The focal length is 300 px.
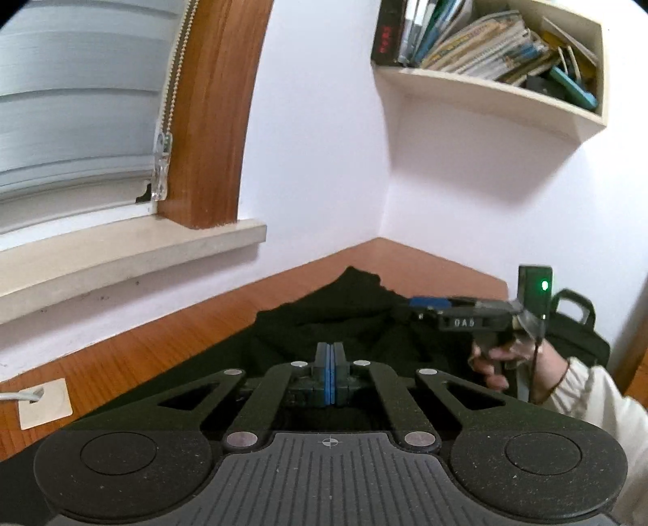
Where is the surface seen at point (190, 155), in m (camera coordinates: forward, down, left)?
(0.325, -0.144, 0.170)

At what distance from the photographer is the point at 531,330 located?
266 millimetres

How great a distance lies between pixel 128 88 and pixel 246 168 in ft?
0.698

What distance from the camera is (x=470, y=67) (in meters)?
0.520

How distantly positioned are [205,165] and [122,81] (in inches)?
6.52

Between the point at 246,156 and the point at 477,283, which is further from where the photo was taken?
the point at 477,283

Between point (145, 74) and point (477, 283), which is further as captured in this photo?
point (477, 283)

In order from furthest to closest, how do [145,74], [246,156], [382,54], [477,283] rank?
[477,283] > [382,54] > [246,156] > [145,74]

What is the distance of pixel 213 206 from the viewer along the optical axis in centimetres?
36.3

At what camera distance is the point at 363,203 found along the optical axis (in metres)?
0.783

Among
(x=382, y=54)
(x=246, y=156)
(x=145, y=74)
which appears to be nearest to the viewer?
(x=145, y=74)

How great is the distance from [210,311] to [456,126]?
78.4 centimetres

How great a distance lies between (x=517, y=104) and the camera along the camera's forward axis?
516 mm

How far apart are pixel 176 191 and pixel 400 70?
0.553 m

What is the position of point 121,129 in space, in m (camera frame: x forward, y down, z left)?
(0.277, -0.176, 0.255)

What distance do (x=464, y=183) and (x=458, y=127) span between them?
6.57 inches

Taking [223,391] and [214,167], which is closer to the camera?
[223,391]

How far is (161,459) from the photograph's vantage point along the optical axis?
0.047 m

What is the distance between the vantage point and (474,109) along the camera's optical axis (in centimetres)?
69.6

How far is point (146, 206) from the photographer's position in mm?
379

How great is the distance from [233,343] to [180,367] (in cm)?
7.0

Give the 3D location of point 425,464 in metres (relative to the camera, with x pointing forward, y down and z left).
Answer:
(0.052, 0.040, -0.020)

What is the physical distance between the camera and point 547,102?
423 mm
